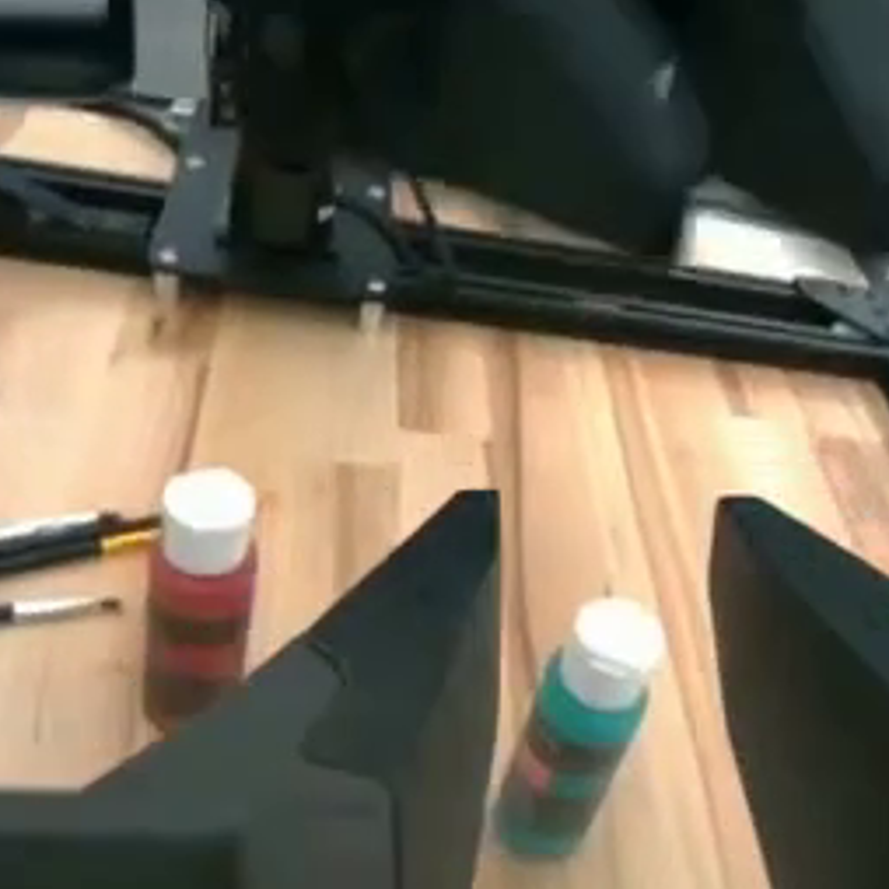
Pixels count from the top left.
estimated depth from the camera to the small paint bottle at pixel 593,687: 13 in
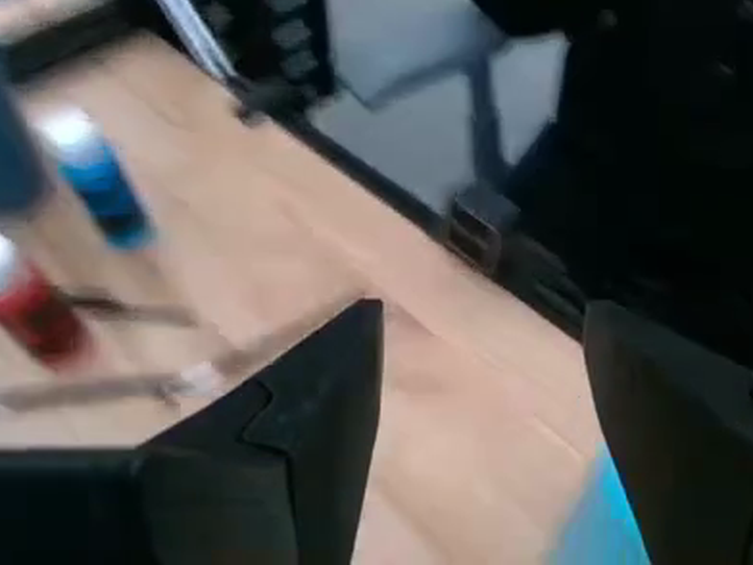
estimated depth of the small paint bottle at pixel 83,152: 15 in
